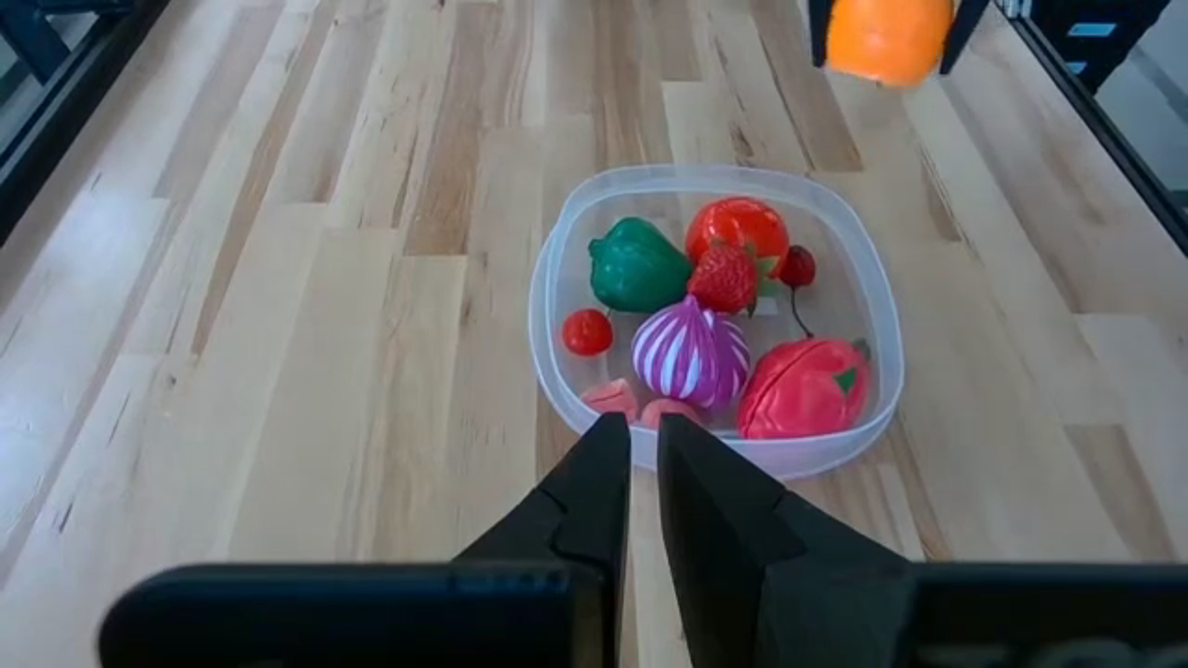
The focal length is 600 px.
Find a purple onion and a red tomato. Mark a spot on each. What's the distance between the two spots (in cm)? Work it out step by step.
Purple onion: pixel (687, 349), depth ≈ 28.2 cm
Red tomato: pixel (737, 231), depth ≈ 31.6 cm
Offset in the image plane ≈ 7.0 cm
Depth offset = 31.6 - 28.2 = 3.4 cm
Distance = sqrt(offset in the image plane^2 + depth offset^2) = sqrt(7.0^2 + 3.4^2) = 7.8 cm
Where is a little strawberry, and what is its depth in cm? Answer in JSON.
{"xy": [723, 279], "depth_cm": 30.8}
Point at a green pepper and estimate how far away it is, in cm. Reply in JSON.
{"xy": [635, 264], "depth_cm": 31.2}
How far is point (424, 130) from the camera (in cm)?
42.4
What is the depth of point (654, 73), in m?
0.476
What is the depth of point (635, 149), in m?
0.422
